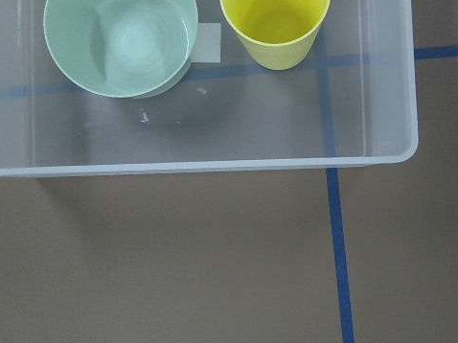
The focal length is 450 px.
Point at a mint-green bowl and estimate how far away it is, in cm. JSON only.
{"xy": [121, 33], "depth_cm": 38.7}
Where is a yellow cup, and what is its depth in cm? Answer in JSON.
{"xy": [274, 19], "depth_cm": 38.7}
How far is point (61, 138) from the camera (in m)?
0.386
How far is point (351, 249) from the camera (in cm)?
38.5
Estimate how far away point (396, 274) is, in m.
0.385
